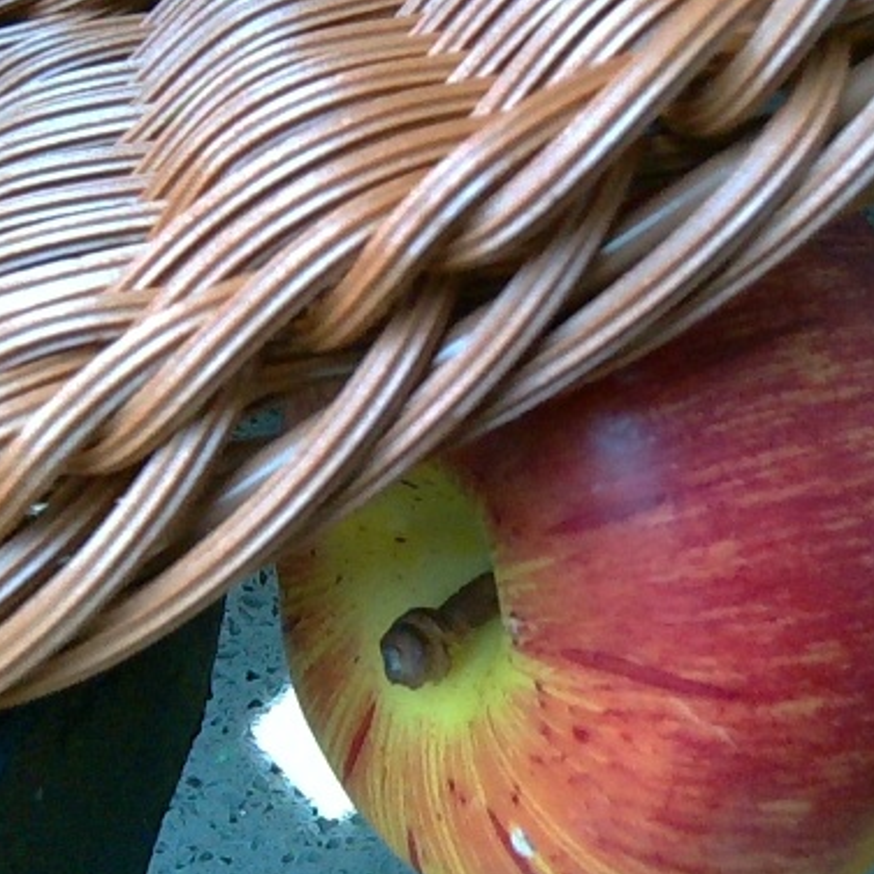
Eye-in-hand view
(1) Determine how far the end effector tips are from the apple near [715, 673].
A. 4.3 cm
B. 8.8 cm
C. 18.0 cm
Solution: A
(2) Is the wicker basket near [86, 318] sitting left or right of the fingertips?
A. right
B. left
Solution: B
